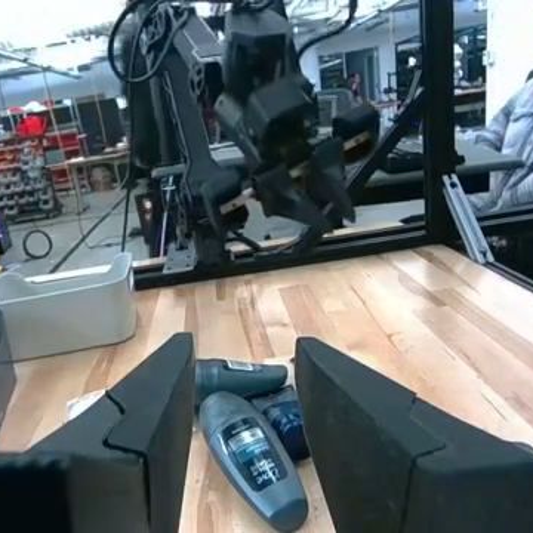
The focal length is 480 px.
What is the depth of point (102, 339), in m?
0.491
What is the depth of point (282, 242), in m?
0.613
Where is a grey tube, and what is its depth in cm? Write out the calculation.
Pixel: (249, 452)
Edges: (228, 479), (281, 444)
Apparent size = √((281 - 228)² + (479 - 444)²) = 64 px
Actual size ≈ 3.8 cm
Depth = focal length · actual size / apparent size = 480 · 3.8 / 64 = 28.5 cm
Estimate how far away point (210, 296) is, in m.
0.514
